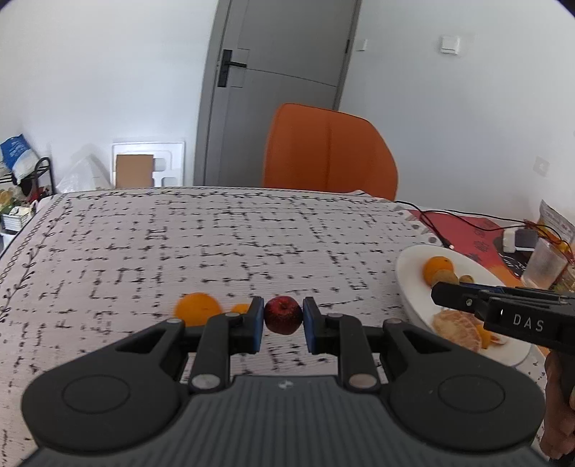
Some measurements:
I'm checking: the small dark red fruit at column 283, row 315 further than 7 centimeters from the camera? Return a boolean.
True
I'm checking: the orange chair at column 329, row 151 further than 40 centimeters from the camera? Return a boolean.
True
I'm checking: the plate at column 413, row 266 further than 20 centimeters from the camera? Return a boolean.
True
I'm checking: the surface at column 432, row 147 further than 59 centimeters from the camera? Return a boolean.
True
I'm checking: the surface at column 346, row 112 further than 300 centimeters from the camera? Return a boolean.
False
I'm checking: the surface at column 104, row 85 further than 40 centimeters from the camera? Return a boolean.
True
